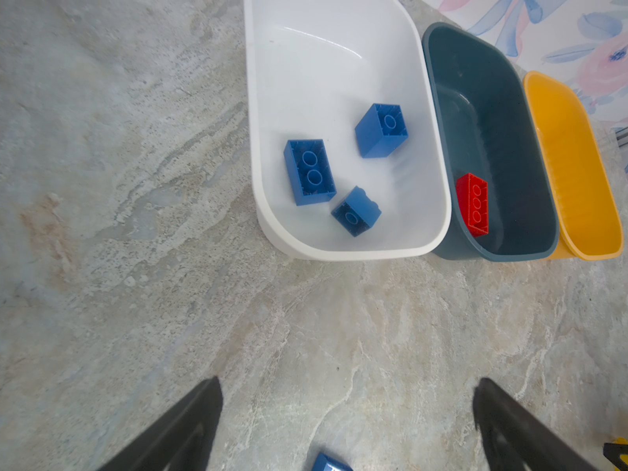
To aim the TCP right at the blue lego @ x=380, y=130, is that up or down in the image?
up
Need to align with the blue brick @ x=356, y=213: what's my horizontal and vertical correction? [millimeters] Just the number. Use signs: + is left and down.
(-11, -4)
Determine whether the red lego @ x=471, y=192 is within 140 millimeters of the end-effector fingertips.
No
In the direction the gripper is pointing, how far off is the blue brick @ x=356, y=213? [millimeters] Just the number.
155
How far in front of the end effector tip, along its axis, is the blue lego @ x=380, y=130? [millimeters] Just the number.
195
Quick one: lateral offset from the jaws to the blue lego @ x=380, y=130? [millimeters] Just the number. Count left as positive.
-34
